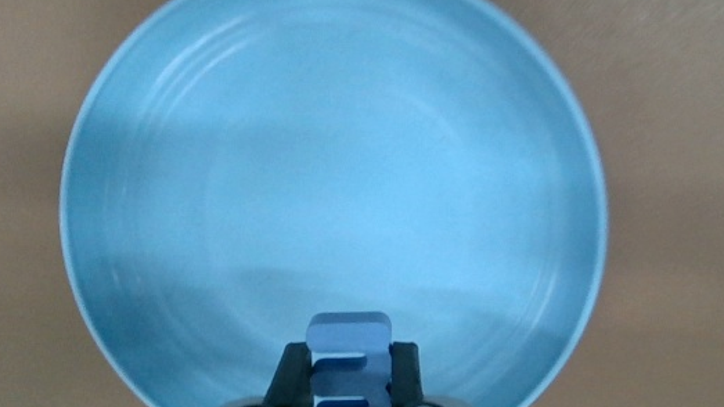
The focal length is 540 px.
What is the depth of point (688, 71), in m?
0.208
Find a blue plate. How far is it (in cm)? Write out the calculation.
Pixel: (330, 132)
Edge pixels: (62, 198), (603, 183)
Size in the image = √((603 - 62)² + (198 - 183)²) = 541 px
Actual size ≈ 19.8 cm
Distance from the camera = focal length · actual size / size in the image = 540 · 19.8 / 541 = 19.8 cm
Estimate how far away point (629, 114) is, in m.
0.212
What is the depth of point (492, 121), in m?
0.200
